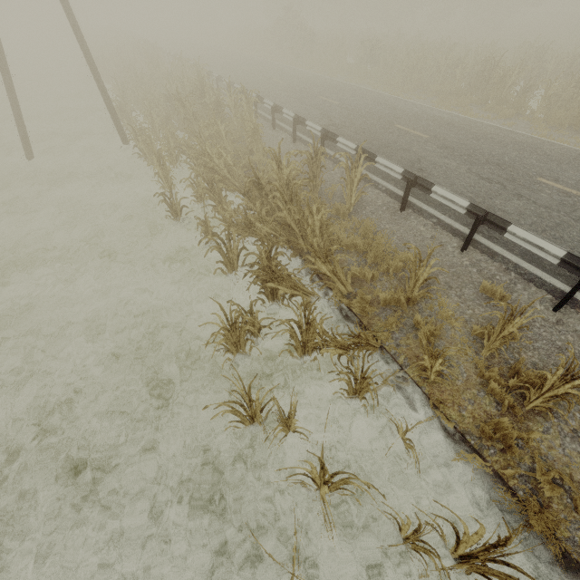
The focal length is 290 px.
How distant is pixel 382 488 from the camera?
4160mm

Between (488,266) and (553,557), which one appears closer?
(553,557)

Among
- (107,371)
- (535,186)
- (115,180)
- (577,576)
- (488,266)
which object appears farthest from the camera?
(115,180)

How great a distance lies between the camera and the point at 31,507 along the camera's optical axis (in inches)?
163

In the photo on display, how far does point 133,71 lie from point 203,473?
23.0 meters

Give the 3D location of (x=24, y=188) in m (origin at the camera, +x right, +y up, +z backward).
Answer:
(-10.31, 3.95, -11.24)

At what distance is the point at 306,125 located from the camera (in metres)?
10.9

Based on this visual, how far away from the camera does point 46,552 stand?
380 centimetres

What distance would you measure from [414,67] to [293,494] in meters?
21.5

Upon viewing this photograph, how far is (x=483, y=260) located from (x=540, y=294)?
120 centimetres

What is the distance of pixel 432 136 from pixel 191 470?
12718 millimetres

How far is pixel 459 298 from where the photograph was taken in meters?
5.58

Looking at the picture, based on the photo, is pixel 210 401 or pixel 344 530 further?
pixel 210 401

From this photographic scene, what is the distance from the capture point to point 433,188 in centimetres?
691

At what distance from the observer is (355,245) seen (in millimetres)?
6633

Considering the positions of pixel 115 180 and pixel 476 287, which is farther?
pixel 115 180

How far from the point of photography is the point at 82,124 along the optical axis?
54.5ft

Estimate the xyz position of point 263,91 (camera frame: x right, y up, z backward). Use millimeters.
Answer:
(-1570, 11629, -17031)

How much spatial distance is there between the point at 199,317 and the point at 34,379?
3.22m

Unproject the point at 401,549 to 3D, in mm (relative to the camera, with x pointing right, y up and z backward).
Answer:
(1417, -3314, -3701)

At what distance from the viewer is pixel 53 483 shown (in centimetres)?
434

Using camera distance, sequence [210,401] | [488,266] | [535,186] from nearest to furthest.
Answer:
[210,401], [488,266], [535,186]

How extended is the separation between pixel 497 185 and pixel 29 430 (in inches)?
470
